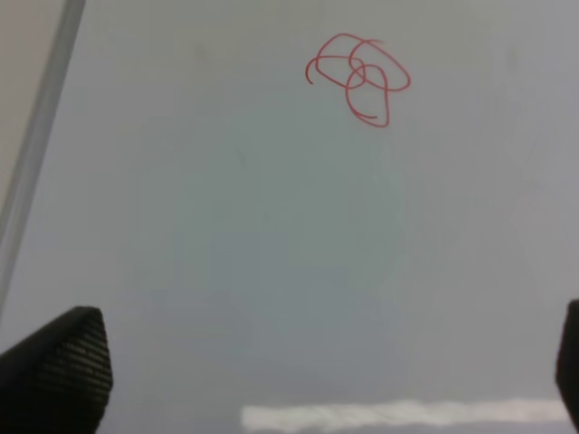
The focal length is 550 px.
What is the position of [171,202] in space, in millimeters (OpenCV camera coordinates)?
(-90, -8, 423)

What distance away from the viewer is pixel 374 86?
1.580 feet

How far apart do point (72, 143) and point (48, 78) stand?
0.073 meters

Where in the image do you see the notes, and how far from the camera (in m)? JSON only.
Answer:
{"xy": [359, 76], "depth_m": 0.486}

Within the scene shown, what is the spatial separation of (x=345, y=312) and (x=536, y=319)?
13.5cm

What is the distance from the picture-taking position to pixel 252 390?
361 mm

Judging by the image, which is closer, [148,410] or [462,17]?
[148,410]

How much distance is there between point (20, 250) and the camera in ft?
1.313

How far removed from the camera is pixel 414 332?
383 millimetres

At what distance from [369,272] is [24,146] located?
28.8cm

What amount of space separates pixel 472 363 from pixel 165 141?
285 mm

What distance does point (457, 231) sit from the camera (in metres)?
0.422

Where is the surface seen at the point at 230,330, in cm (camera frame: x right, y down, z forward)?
(-4.0, 8.0, 37.9)

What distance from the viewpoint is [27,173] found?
430 mm

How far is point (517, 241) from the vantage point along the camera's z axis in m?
0.420

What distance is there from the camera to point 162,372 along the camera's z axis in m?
0.364

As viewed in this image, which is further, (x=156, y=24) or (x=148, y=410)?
(x=156, y=24)
